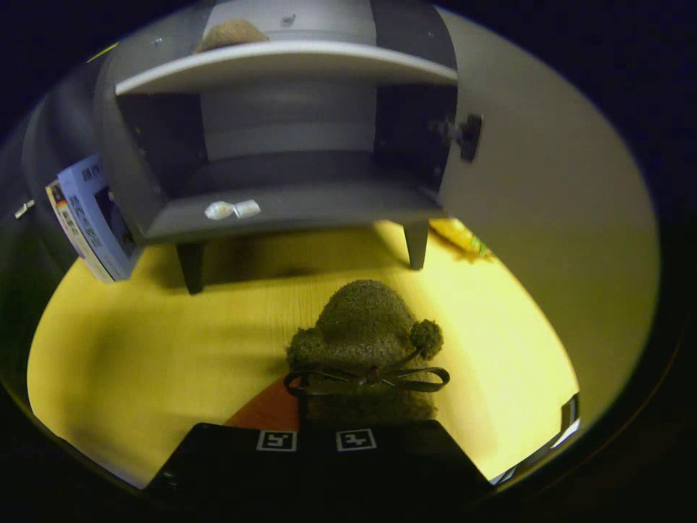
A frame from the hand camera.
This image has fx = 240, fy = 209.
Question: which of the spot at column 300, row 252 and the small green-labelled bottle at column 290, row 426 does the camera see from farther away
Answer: Small green-labelled bottle not found.

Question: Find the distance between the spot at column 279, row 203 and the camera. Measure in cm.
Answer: Approx. 23.3 cm.

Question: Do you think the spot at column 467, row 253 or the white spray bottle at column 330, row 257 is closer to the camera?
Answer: Not in view.

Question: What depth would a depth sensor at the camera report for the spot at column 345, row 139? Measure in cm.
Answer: Approx. 45.6 cm.

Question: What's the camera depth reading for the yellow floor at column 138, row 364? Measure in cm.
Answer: Approx. 16.6 cm.

